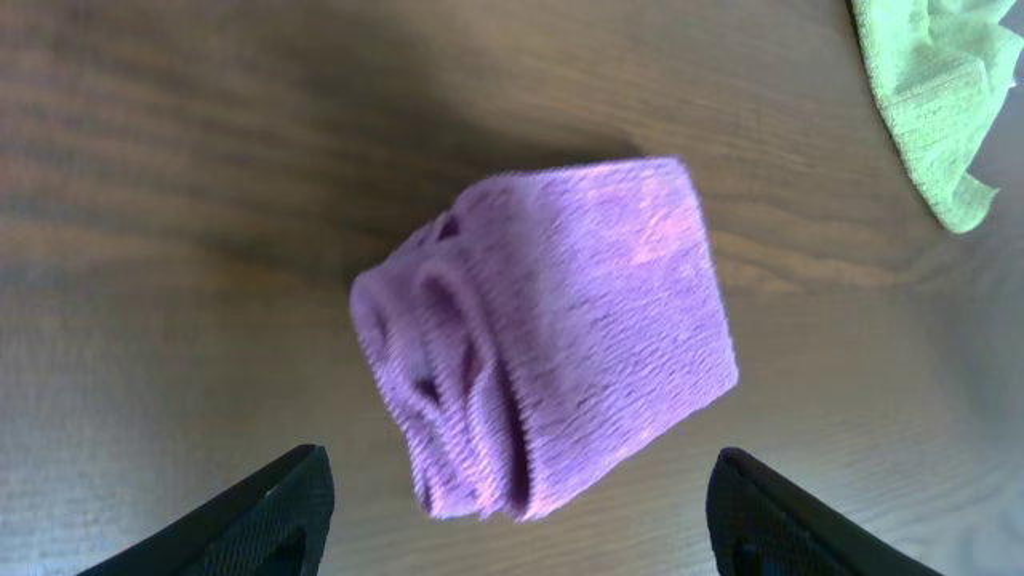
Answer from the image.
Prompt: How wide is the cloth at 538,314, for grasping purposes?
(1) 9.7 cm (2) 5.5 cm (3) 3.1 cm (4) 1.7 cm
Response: (1)

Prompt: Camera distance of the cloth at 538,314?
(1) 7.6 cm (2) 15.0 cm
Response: (2)

